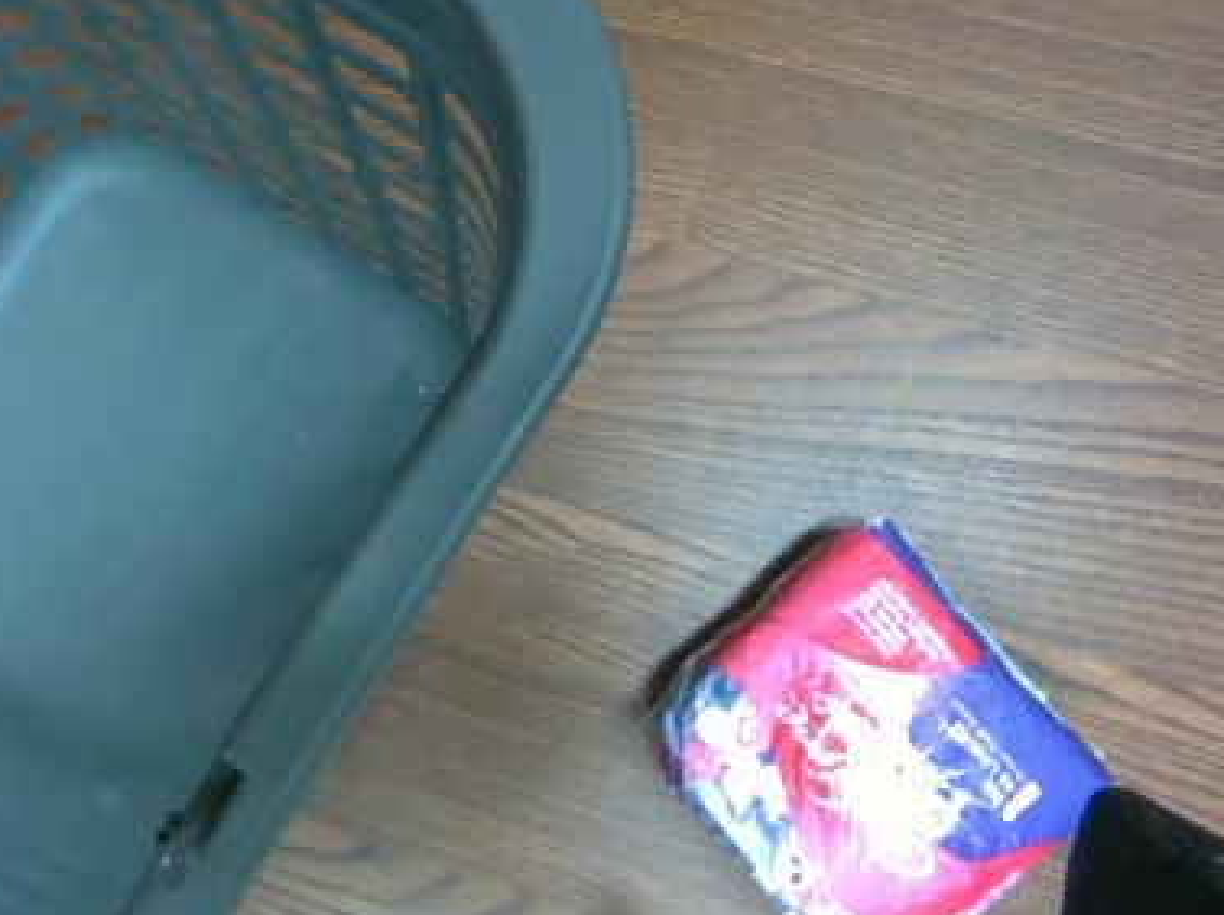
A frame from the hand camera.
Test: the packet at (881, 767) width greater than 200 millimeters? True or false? false
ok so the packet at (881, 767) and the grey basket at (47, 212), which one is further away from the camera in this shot the grey basket
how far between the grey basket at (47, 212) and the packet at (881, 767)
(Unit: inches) 16.0 inches
